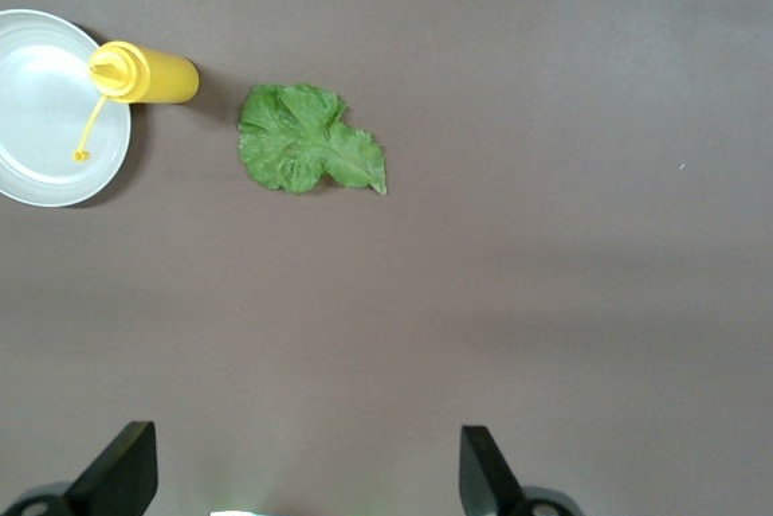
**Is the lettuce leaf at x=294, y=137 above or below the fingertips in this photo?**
The lettuce leaf at x=294, y=137 appears above the fingertips in the photo.

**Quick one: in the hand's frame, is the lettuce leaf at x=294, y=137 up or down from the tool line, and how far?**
Move 130 millimetres up.

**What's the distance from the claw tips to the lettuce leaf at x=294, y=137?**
Around 422 millimetres, I'd say.

